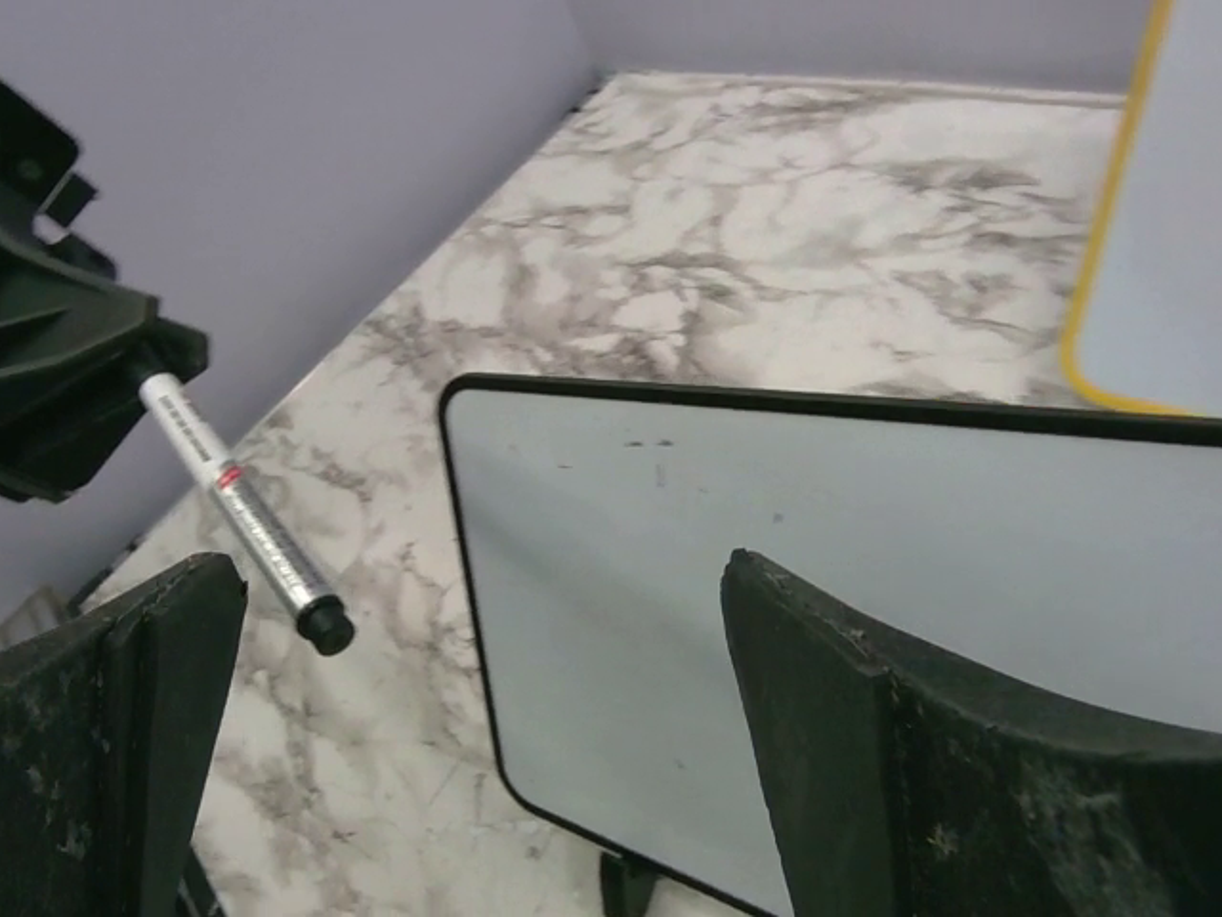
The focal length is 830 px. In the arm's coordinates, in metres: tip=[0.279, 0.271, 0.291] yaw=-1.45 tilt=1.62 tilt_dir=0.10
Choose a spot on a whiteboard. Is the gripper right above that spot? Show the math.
Whiteboard: pixel (1091, 558)
Spot straight below the gripper: below the image
Error right in the image ~ 0.117 m
Error up in the image ~ 0.032 m
Image right, in the arm's axes = (cos(yaw), sin(yaw)) = (cos(-1.45), sin(-1.45)) = (0.121, -0.993)
Image up, in the arm's axes = (-sin(yaw), cos(yaw)) = (0.993, 0.121)
Move = error right * image right + error up * image up = 0.117 * (0.121, -0.993) + 0.032 * (0.993, 0.121) = (0.046, -0.112) m
New position = tip + move = (0.279, 0.271) + (0.046, -0.112) = (0.325, 0.159) m
Length of the move = sqrt(0.046**2 + (-0.112)**2) = 0.121 m
Lined up (within 0.02 m)? 0.121 >= 0.02, so no
